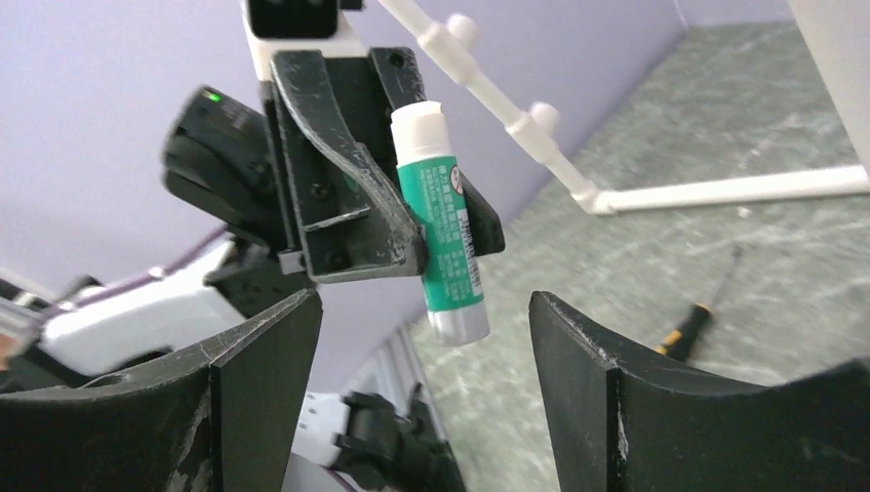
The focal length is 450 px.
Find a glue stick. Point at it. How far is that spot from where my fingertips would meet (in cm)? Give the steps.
Where the fingertips would meet: pixel (425, 300), depth ≈ 14.9 cm
Glue stick: pixel (430, 178), depth ≈ 13.7 cm
Ahead = object depth - fingertip depth = 13.7 - 14.9 = -1.2 cm
Right of the fingertips ≈ 0.2 cm
Down from the fingertips ≈ -3.9 cm
Straight-line distance = √(ahead² + right² + down²) = √((-1.2)² + 0.2² + (-3.9)²) = 4.1 cm
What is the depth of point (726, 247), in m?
0.456
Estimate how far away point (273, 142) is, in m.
0.203
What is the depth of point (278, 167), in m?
0.204
